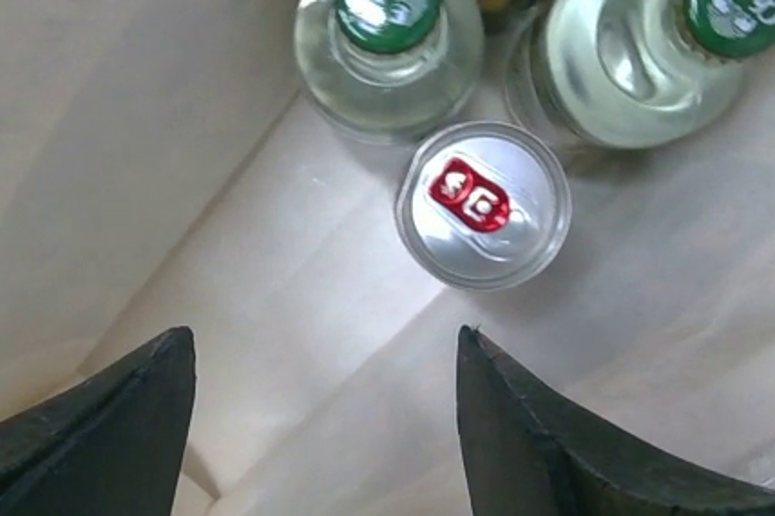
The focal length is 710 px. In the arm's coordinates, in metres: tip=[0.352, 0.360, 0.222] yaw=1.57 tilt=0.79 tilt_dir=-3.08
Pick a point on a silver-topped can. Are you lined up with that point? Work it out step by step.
Silver-topped can: at (484, 198)
Spot straight below the gripper: (368, 259)
Error right in the image: about 0.041 m
Error up in the image: about 0.031 m
Image right, in the arm's axes = (cos(yaw), sin(yaw)) = (cos(1.57), sin(1.57)) = (0.001, 1.000)
Image up, in the arm's axes = (-sin(yaw), cos(yaw)) = (-1.000, 0.001)
Move = error right * image right + error up * image up = 0.041 * (0.001, 1.000) + 0.031 * (-1.000, 0.001) = (-0.031, 0.041) m
Target = tip + move = (0.352, 0.360) + (-0.031, 0.041) = (0.321, 0.401) m
Distance to move = sqrt((-0.031)^2 + 0.041^2) = 0.051 m
Lined up (within 0.02 m)? 0.051 >= 0.02, so no
